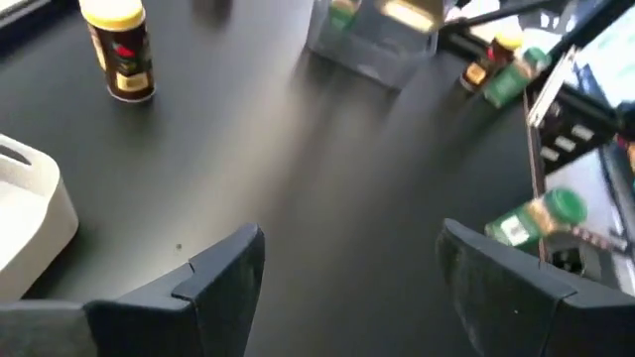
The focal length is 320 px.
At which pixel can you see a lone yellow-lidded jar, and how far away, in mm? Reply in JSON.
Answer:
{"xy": [120, 50], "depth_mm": 329}

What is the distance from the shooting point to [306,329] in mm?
335

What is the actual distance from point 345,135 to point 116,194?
32.4cm

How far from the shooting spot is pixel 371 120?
0.555m

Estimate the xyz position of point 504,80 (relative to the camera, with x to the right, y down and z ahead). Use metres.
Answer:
(0.378, -0.213, 0.655)

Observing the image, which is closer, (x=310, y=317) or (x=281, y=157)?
(x=310, y=317)

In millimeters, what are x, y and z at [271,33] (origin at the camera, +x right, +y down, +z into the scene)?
(-92, -285, 603)

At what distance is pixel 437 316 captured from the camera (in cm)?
38.9

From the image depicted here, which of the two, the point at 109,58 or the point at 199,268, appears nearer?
the point at 199,268

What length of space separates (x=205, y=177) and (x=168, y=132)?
83 mm

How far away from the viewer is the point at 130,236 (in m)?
0.331

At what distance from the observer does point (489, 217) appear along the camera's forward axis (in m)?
0.515

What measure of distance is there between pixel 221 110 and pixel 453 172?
0.389 metres

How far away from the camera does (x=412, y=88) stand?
2.132 feet

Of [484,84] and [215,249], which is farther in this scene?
[484,84]

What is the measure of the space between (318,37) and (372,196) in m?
0.298

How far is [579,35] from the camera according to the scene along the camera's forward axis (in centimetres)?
63.6

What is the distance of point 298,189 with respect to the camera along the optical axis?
42.9 cm
